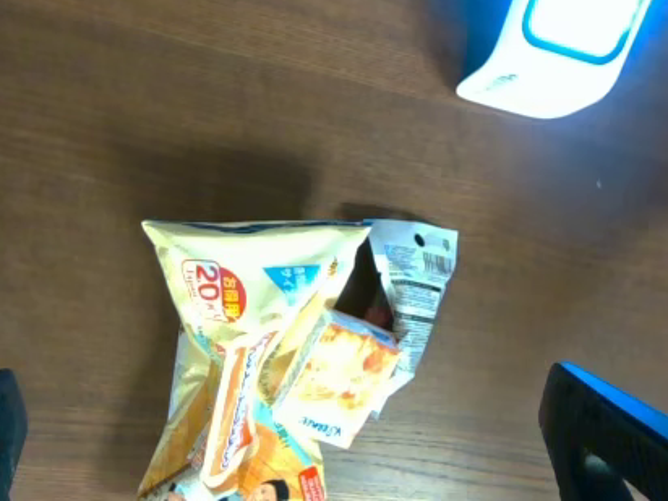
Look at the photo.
<question>Along the gripper's forward direction, how far do the fingertips have left to the yellow snack bag at x=255, y=274?
[A] 62.4 centimeters
[B] 119.5 centimeters
[C] 32.6 centimeters
[D] 17.0 centimeters</question>
<answer>D</answer>
<question>Sideways move to line up with the yellow snack bag at x=255, y=274, please.</question>
<answer>1.7 centimeters to the left</answer>
